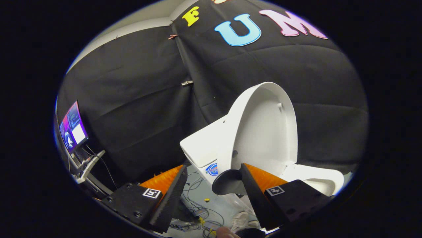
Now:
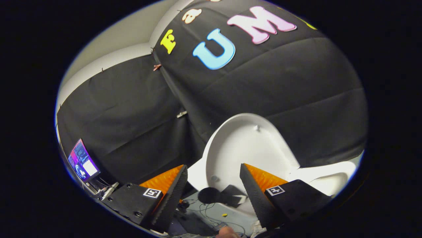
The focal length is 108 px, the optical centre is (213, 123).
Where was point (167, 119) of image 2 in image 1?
[171, 85]
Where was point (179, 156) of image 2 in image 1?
[175, 126]
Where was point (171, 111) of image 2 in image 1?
[176, 78]
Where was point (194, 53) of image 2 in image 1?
[216, 29]
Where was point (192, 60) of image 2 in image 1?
[212, 35]
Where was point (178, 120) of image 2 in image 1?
[181, 88]
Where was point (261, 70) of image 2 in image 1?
[283, 58]
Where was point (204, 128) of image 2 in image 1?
[206, 101]
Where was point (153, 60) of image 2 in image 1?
[170, 31]
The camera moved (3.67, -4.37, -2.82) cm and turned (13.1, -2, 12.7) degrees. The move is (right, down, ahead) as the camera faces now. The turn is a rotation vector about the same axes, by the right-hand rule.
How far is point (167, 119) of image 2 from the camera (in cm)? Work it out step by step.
Match in image 1: (171, 85)
Lens distortion: too large to triangulate
Depth by eye ≈ 95.1 cm
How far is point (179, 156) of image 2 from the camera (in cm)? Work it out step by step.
Match in image 1: (175, 126)
Lens distortion: too large to triangulate
Depth by eye ≈ 89.8 cm
